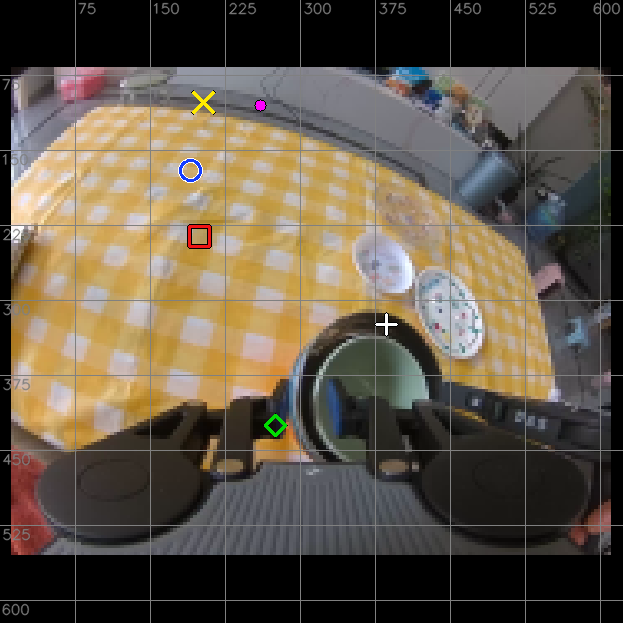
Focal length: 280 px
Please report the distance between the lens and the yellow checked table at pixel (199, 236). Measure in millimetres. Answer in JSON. {"result_mm": 306}
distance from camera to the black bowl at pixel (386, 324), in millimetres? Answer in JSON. {"result_mm": 209}
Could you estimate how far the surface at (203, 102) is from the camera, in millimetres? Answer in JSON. {"result_mm": 1085}
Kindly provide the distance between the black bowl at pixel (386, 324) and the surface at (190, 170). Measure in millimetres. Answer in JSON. {"result_mm": 351}
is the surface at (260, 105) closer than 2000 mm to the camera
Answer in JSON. {"result": true}
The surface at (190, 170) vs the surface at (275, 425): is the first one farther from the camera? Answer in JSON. {"result": true}
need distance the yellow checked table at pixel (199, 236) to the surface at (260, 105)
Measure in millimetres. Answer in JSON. {"result_mm": 1412}
